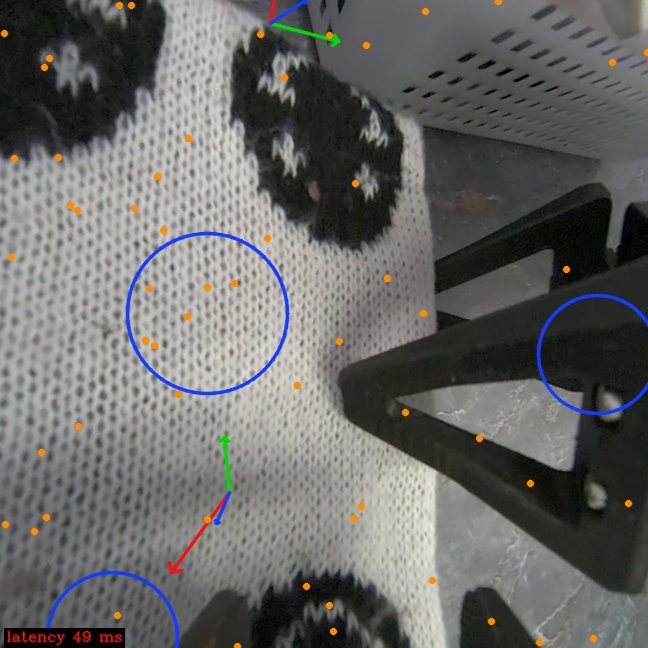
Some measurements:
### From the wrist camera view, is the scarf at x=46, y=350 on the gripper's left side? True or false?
true

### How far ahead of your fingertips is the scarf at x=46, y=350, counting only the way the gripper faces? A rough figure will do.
Looks like 28 millimetres.

